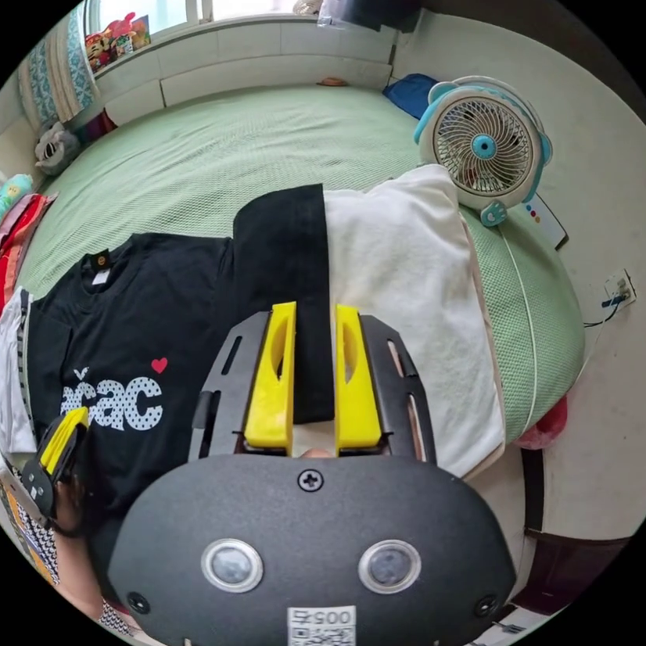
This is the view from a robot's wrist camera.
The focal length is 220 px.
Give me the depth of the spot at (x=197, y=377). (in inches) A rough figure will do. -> roughly 9 in
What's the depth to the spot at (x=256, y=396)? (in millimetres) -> roughly 71 mm
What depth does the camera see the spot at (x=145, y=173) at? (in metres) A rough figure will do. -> roughly 0.36 m
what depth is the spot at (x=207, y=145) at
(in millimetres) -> roughly 405 mm
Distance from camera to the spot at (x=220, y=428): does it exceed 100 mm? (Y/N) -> N
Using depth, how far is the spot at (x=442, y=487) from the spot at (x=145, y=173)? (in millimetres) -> roughly 707 mm
